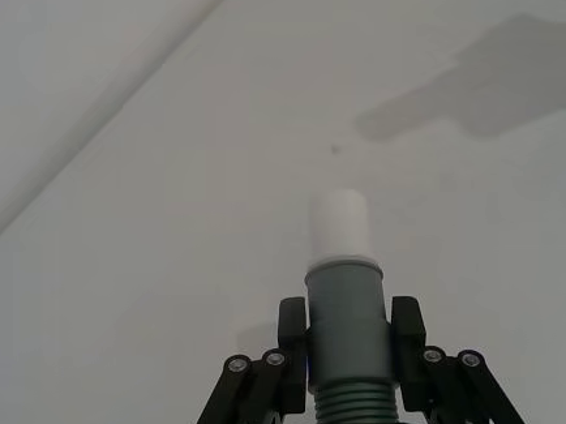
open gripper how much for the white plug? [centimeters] 2.1
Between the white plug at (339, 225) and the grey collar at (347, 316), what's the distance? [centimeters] 3.7
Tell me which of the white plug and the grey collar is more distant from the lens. white plug
